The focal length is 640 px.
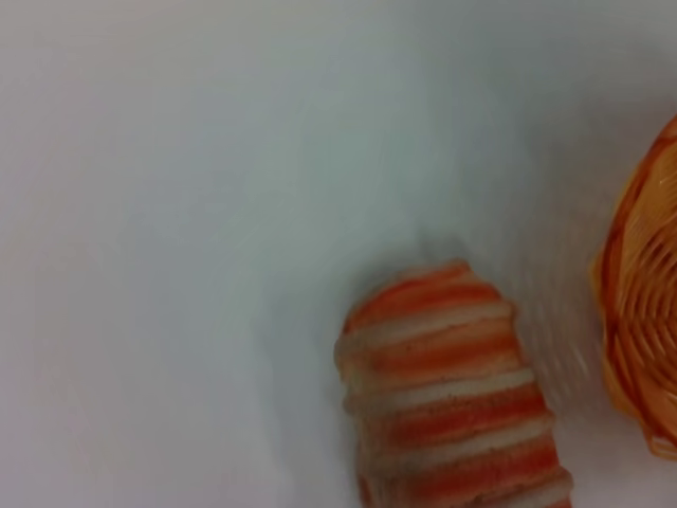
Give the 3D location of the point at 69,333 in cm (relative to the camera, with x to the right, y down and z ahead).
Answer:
(-8.3, 2.4, 20.6)

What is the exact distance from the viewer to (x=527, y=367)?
0.197 meters

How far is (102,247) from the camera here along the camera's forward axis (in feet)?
0.703

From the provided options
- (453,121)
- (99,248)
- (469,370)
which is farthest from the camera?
(453,121)

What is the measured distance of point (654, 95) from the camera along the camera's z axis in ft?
0.861

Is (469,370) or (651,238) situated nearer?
(469,370)

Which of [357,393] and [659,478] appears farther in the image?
[659,478]

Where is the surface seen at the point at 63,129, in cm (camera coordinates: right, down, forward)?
(-9.1, -4.4, 22.2)

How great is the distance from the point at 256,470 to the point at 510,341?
0.089m

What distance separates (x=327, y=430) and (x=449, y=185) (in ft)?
0.324

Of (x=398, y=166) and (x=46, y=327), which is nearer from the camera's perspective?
(x=46, y=327)

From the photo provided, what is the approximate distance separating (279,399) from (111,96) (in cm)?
12.0

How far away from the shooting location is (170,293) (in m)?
0.214

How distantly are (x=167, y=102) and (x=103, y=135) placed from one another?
2.5cm

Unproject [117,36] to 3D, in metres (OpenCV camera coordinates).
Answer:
(-0.077, -0.079, 0.234)

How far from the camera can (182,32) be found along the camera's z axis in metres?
0.238

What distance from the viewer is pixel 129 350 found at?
0.681ft

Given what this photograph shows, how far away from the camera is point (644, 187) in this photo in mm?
201

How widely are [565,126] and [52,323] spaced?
19.9 cm

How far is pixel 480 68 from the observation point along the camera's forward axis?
0.833 ft

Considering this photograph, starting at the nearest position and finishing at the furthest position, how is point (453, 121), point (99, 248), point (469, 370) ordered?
point (469, 370)
point (99, 248)
point (453, 121)

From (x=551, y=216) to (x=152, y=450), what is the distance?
162 mm

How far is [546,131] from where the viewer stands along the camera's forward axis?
0.825 ft
